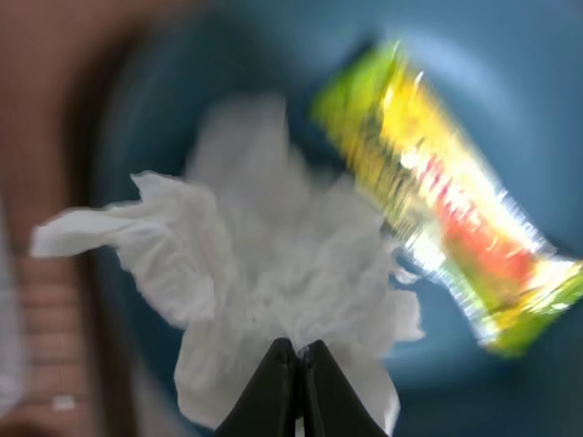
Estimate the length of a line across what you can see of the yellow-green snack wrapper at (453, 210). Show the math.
Physical size ≈ 13.8 cm
Edges: (335, 79), (552, 320)
Size in pixels = sqrt((552 - 335)^2 + (320 - 79)^2) = 324 px
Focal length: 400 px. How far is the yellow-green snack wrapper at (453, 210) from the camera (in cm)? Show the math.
Depth = focal length * physical size / size in pixels = 400 * 13.8 / 324 = 17.0 cm
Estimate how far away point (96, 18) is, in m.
0.179
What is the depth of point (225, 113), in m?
0.151
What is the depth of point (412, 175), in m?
0.160
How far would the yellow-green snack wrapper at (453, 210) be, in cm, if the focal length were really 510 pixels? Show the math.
Depth = focal length * physical size / size in pixels = 510 * 13.8 / 324 = 21.7 cm
